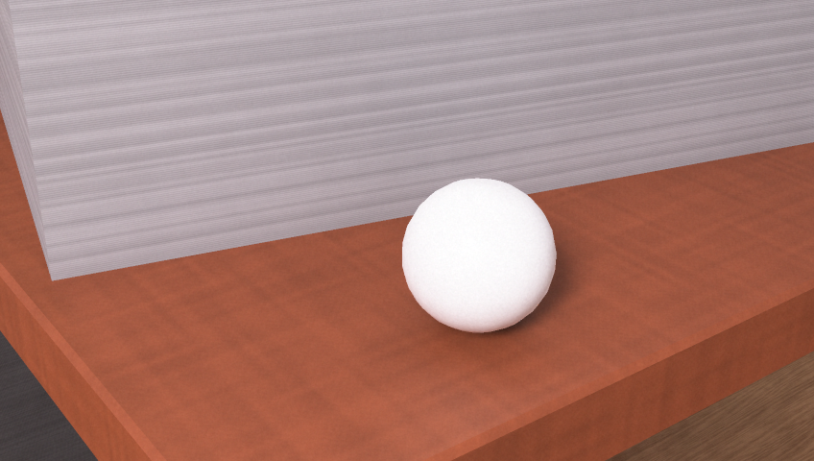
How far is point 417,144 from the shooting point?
36.5 centimetres

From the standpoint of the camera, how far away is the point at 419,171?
37.0cm

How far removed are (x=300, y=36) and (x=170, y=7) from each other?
0.041m

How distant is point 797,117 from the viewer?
0.431 m

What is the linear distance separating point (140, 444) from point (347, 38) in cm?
14.0

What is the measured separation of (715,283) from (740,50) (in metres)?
0.110

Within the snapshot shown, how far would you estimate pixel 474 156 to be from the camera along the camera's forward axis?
0.377 metres

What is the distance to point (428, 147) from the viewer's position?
1.206ft

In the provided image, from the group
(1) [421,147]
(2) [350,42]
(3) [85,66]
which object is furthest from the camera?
(1) [421,147]

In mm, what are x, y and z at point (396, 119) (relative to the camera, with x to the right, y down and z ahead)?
(-3, -36, 358)

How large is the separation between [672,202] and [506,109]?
69 mm

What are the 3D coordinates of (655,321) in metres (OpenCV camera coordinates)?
(0.072, 0.026, 0.317)

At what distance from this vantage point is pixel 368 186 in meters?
0.365

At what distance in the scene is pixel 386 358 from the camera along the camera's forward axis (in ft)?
0.979

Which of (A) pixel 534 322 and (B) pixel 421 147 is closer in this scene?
(A) pixel 534 322

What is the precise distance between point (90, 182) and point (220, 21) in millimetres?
61

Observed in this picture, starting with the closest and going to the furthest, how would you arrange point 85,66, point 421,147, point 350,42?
1. point 85,66
2. point 350,42
3. point 421,147

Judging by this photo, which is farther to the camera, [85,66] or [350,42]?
[350,42]

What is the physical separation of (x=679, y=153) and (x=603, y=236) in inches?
2.73

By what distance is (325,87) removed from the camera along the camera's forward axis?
0.343 metres

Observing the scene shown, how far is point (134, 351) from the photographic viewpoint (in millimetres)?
300

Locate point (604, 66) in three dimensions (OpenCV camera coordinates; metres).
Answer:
(0.069, -0.057, 0.383)

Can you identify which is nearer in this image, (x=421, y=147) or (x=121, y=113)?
(x=121, y=113)
